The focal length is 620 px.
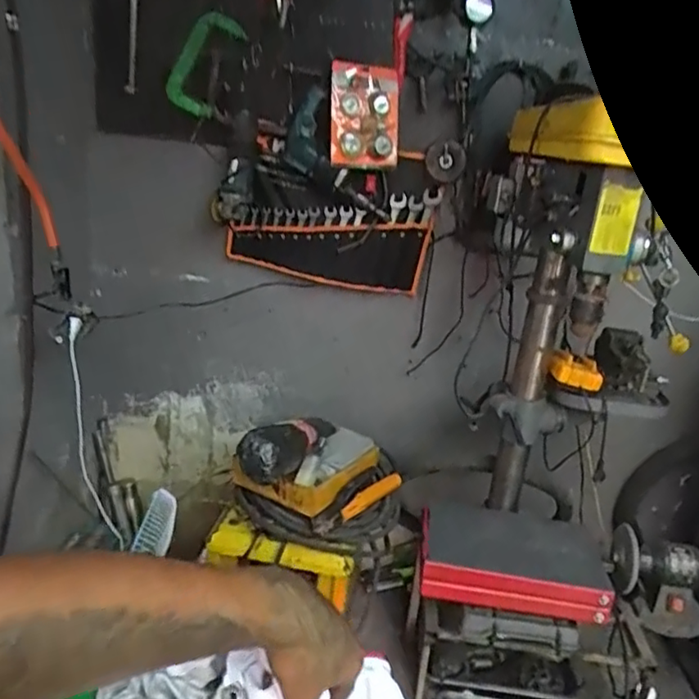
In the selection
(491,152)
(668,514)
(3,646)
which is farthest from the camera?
(668,514)

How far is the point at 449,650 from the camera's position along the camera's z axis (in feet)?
4.906

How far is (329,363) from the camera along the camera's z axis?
172.2cm

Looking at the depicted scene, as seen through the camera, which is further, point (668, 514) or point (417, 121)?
point (668, 514)

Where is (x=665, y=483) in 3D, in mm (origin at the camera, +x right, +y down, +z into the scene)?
(912, 386, 1790)

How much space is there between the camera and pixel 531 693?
4.835ft

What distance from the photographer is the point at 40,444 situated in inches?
59.05

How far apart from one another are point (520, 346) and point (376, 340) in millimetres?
460

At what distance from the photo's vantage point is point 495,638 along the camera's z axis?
3.904ft

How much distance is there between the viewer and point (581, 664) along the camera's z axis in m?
1.577

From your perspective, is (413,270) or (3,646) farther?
(413,270)

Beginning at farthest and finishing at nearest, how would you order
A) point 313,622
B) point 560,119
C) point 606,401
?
point 606,401
point 560,119
point 313,622

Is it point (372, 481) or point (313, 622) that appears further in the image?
point (372, 481)

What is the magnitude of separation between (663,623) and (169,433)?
1.312 meters

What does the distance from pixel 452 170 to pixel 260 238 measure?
0.501 metres

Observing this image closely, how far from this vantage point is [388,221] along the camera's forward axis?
1.540m

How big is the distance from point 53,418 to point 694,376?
1630 millimetres

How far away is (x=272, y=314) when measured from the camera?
1.668 m

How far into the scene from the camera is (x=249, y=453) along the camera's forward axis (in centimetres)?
129.2

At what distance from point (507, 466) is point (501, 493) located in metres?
0.090

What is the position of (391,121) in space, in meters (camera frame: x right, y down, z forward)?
(0.097, -0.523, 1.424)

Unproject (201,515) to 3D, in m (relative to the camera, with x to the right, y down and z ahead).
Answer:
(-0.350, 0.393, 1.472)

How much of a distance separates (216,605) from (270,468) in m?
0.907
